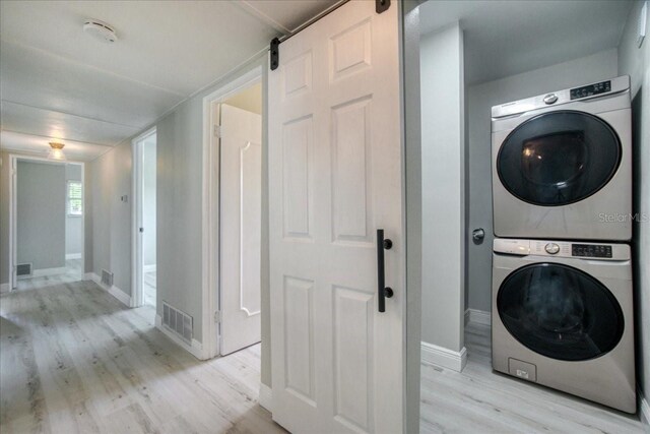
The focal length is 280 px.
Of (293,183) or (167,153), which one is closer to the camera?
(293,183)

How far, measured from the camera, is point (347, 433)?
1266mm

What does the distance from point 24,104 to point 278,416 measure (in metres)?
3.40

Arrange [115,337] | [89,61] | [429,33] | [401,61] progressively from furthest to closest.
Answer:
[115,337], [429,33], [89,61], [401,61]

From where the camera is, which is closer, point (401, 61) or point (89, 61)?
point (401, 61)

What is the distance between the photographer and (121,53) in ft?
5.83

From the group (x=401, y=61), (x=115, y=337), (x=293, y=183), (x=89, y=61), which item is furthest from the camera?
(x=115, y=337)

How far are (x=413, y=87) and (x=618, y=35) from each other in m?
2.18

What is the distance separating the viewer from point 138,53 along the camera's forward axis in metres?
1.78

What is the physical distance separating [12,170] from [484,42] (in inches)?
255

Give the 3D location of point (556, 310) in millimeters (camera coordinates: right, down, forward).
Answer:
(1513, 612, 1854)

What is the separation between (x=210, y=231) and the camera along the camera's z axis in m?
2.34

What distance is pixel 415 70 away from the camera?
1213 millimetres

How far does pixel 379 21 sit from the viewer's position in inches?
44.8

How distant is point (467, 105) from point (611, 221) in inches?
71.1

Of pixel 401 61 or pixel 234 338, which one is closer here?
pixel 401 61

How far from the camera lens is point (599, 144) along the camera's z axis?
1.75 m

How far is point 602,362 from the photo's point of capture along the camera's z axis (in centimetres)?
168

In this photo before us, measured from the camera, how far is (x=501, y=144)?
209cm

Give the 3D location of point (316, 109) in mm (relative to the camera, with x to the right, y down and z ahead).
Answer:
(-42, -519, 1365)

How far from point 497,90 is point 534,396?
2660mm

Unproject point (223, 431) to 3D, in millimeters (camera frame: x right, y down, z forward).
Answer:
(-569, 1206, 1593)

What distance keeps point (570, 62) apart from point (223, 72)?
2.91 m
